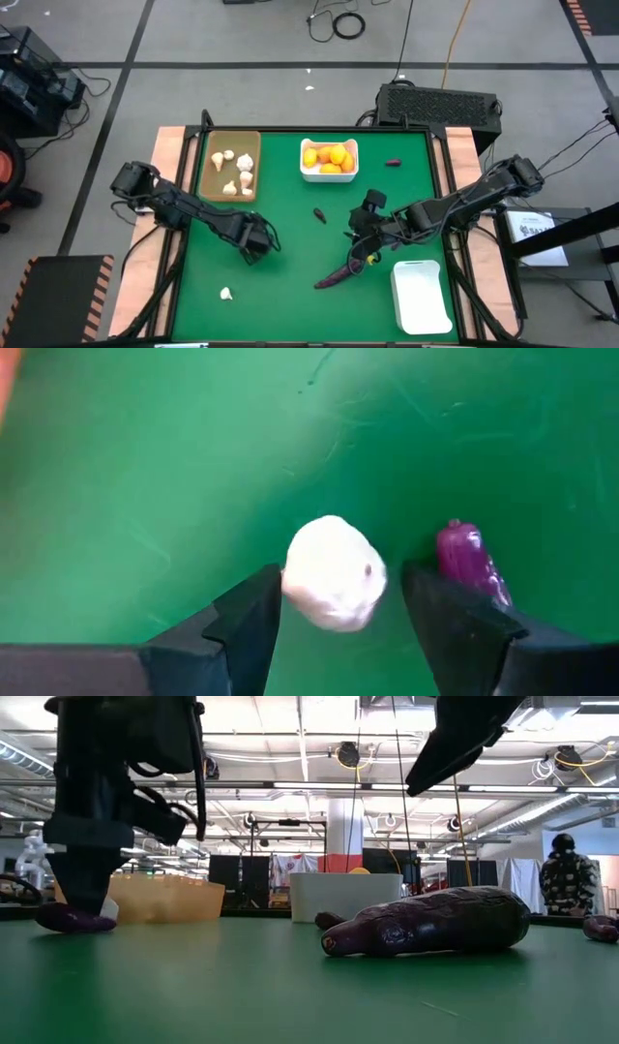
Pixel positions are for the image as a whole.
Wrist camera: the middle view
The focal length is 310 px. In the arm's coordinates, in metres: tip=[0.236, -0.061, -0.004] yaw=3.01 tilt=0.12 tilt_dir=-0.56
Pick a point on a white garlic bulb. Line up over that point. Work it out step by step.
White garlic bulb: at (334, 572)
Spot straight below the gripper: (340, 579)
Error right in the image ≈ -0.002 m
Error up in the image ≈ 0.008 m
Image right, in the arm's axes = (cos(yaw), sin(yaw)) = (cos(3.01), sin(3.01)) = (-0.991, 0.131)
Image up, in the arm's axes = (-sin(yaw), cos(yaw)) = (-0.131, -0.991)
Move = error right × image right + error up × image up = -0.002 × (-0.991, 0.131) + 0.008 × (-0.131, -0.991) = (0.001, -0.008) m
Target = tip + move = (0.236, -0.061) + (0.001, -0.008) = (0.237, -0.069) m
Distance to move = √(0.001² + (-0.008)²) = 0.008 m
Lined up already (within 0.02 m)? 0.008 < 0.02, so yes
